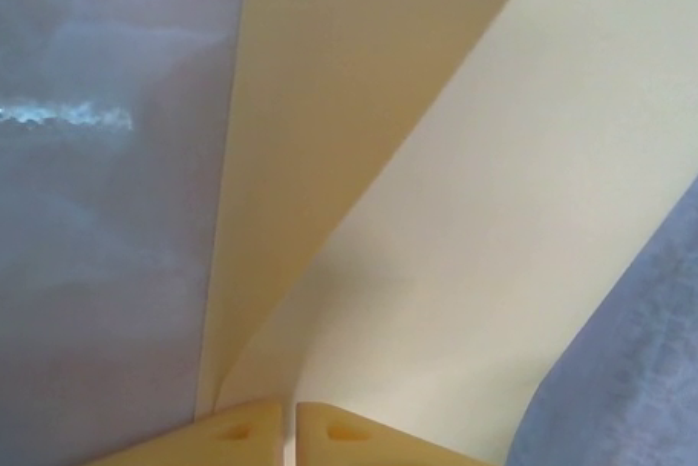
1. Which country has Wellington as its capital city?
New Zealand
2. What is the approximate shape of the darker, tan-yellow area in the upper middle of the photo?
It is roughly triangular, narrowing towards the bottom.
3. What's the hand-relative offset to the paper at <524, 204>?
right by 0.052 m; up by 0.015 m; forward by 0.051 m
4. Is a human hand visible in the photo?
No, there is no human hand visible in the photo.
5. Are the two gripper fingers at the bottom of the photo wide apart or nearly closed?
The gripper fingers are nearly closed, with only a narrow gap between them.
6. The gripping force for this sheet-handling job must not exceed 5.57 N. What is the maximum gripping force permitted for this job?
5.57 N
